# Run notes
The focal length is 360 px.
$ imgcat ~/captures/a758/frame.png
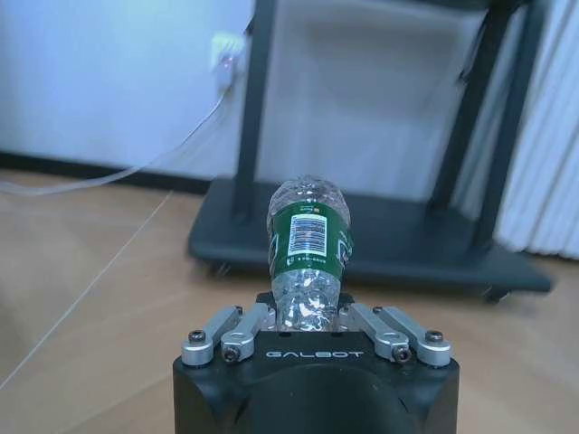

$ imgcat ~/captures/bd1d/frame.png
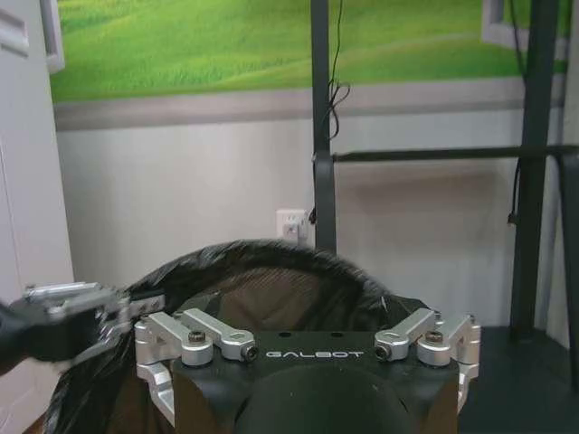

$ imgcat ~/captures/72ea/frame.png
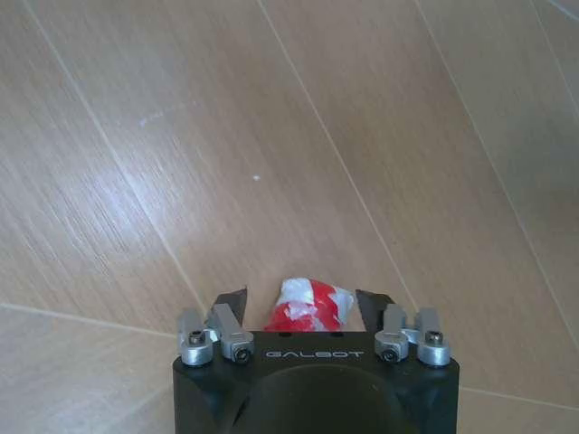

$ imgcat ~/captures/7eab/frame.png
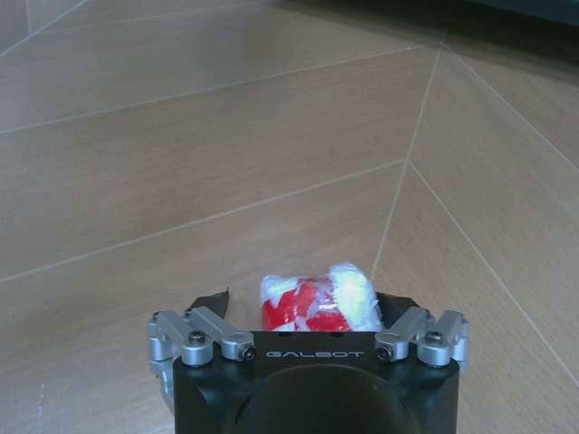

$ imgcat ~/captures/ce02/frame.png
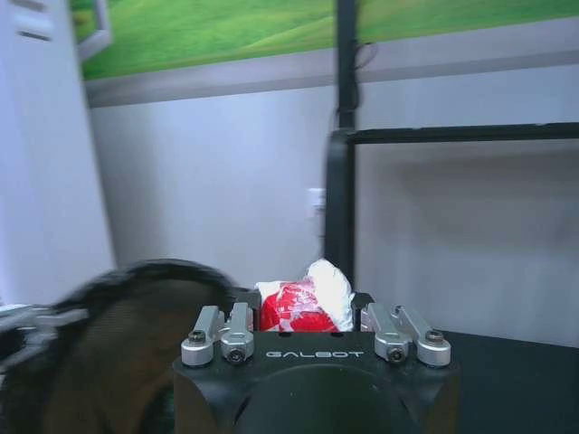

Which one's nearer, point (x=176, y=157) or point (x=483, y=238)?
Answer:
point (x=483, y=238)
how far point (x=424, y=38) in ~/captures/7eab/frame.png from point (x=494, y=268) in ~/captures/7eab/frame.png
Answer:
approximately 294 mm
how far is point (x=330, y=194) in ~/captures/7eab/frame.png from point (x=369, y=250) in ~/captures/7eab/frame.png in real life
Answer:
approximately 57 mm
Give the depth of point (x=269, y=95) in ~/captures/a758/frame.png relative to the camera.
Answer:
approximately 940 mm
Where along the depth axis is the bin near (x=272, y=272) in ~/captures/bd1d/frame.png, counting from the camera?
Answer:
approximately 305 mm
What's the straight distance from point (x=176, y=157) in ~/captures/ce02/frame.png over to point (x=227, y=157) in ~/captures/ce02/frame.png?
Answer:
approximately 180 mm
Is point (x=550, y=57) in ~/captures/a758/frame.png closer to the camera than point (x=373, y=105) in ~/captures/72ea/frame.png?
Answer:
no
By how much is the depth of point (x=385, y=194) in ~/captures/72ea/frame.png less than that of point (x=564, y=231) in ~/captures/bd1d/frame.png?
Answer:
451 mm
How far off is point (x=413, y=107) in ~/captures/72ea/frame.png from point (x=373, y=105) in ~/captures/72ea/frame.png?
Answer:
approximately 39 mm
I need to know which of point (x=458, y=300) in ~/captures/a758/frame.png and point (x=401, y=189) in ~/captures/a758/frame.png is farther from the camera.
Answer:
point (x=401, y=189) in ~/captures/a758/frame.png
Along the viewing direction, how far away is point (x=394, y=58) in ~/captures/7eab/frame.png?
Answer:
approximately 391 mm
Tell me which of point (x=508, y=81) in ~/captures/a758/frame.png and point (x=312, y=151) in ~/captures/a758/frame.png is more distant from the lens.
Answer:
point (x=312, y=151) in ~/captures/a758/frame.png
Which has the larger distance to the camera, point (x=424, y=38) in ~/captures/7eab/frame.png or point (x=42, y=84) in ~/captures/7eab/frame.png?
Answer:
point (x=424, y=38) in ~/captures/7eab/frame.png
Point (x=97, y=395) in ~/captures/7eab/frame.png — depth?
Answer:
approximately 202 mm
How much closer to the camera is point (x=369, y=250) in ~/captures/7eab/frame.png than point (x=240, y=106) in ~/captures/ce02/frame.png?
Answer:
702 mm
